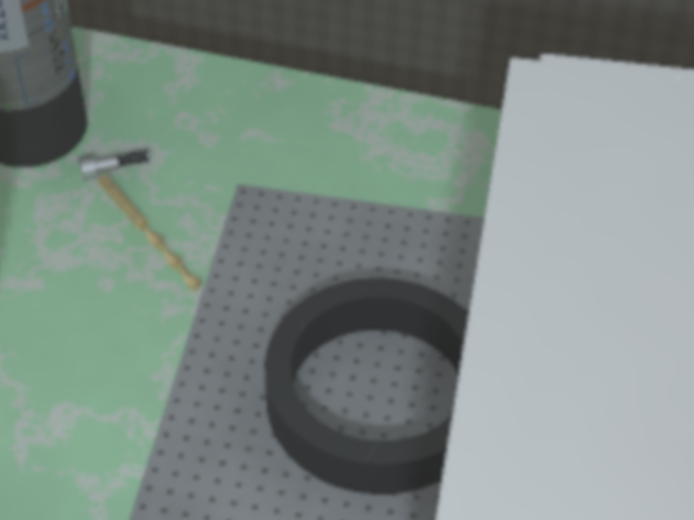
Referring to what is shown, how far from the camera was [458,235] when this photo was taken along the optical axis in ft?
2.24

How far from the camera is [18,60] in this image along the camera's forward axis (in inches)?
25.97

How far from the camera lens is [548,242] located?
13.31 inches

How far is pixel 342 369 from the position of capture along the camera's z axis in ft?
2.07
